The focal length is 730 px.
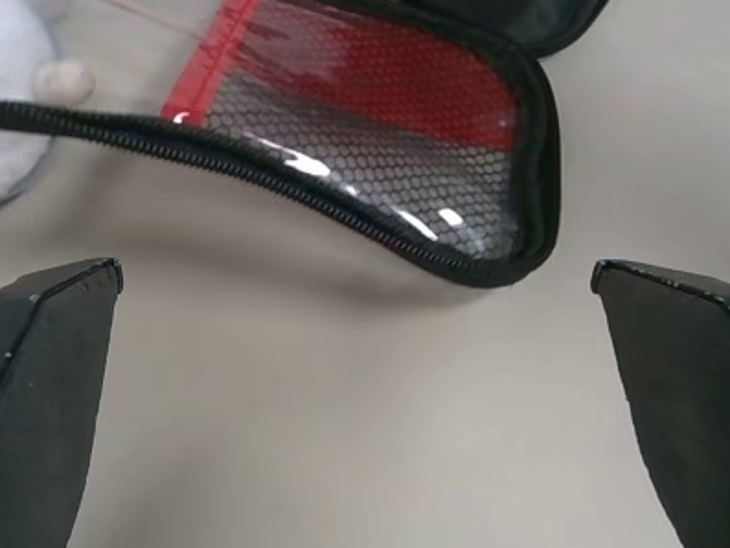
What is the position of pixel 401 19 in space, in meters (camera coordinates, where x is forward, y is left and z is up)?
(0.262, -0.013, 0.093)

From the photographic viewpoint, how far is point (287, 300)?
21.0cm

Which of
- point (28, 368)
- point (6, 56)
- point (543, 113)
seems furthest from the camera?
point (543, 113)

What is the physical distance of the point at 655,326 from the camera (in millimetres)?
93

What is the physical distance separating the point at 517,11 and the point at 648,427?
221 millimetres

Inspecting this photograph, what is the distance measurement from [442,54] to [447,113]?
0.094 feet

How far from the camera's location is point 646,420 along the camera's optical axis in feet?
0.311

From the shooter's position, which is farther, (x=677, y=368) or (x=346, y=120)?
(x=346, y=120)

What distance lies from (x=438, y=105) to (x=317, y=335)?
9.1 centimetres

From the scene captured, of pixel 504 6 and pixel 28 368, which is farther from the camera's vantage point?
pixel 504 6

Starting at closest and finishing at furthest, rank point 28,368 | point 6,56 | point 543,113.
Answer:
point 28,368
point 6,56
point 543,113

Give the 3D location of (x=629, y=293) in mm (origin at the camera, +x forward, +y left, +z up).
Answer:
(100, -35, -2)

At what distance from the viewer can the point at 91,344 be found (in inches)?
3.47

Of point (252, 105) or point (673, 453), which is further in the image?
point (252, 105)

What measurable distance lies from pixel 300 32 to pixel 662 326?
7.17 inches

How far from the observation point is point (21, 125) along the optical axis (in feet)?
0.515

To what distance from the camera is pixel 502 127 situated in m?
0.246

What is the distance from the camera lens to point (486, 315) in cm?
21.6

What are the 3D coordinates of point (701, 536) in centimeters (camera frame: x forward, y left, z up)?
(8.3, -3.6, -2.8)

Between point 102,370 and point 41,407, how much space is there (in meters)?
0.024

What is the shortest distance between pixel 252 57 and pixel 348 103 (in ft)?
0.109

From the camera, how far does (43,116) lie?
0.158 metres

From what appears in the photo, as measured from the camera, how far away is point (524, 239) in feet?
0.708
